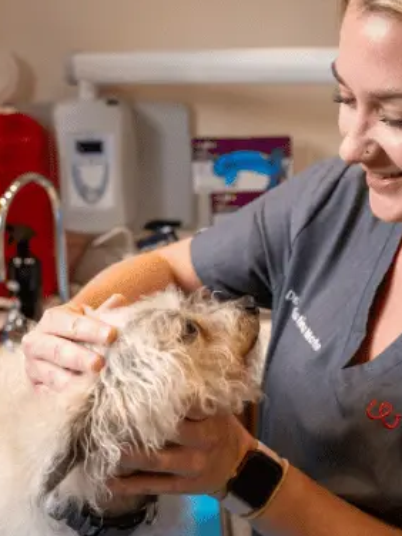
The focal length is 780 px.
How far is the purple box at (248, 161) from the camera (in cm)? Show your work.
Edges: (192, 165), (290, 163)
True size ≈ 27.8 cm
Size in pixels = √((290 - 192)² + (165 - 163)²) = 98 px
Depth = focal length · true size / size in pixels = 780 · 27.8 / 98 = 221.3 cm
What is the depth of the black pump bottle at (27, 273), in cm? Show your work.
Edges: (23, 224), (25, 318)
True size ≈ 23.2 cm
Size in pixels = √((25 - 23)² + (318 - 224)²) = 94 px
Depth = focal length · true size / size in pixels = 780 · 23.2 / 94 = 192.5 cm
